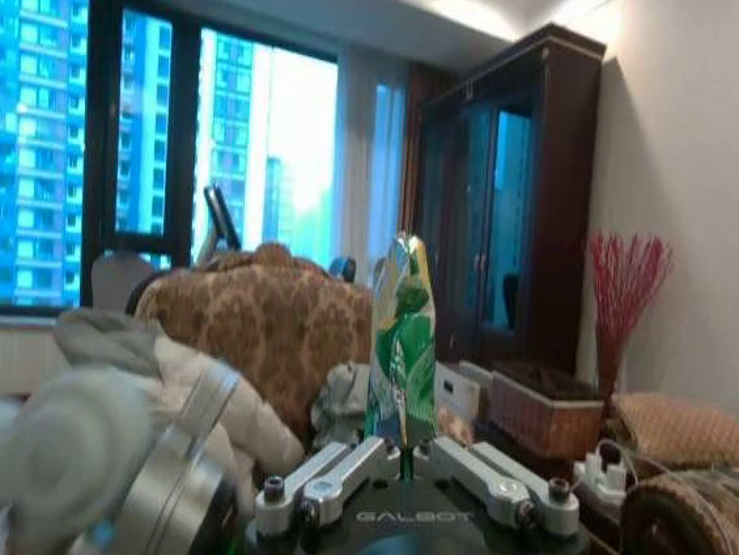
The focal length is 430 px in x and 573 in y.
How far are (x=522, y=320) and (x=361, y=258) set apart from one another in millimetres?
1777

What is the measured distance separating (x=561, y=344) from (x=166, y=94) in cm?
328.6

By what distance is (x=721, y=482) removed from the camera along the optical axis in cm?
117.4

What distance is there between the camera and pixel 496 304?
8.675 feet

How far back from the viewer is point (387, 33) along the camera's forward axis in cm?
330.0

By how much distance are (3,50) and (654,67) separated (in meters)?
4.188

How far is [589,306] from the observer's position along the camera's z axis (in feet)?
8.015

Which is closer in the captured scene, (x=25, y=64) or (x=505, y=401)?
(x=505, y=401)

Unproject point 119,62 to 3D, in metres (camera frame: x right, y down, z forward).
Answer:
(-1.935, -1.251, 3.350)

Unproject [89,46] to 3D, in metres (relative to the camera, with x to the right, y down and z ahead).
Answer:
(-2.110, -1.306, 3.266)

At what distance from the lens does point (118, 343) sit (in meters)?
1.245

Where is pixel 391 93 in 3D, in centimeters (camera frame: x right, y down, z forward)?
(20.9, -125.4, 388.5)

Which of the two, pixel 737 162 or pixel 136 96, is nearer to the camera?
pixel 737 162

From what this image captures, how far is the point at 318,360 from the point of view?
5.427 ft

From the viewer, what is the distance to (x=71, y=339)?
1234mm

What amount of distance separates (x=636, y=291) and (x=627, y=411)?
59.5 cm

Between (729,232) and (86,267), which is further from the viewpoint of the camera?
(86,267)

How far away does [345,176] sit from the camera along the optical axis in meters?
3.802

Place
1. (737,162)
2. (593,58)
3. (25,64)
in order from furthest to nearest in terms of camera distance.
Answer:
1. (25,64)
2. (593,58)
3. (737,162)

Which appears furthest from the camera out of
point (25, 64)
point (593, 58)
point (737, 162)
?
point (25, 64)

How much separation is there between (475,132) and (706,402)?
183.2cm

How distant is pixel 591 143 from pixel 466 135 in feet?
3.036

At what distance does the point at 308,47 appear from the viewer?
3750 mm
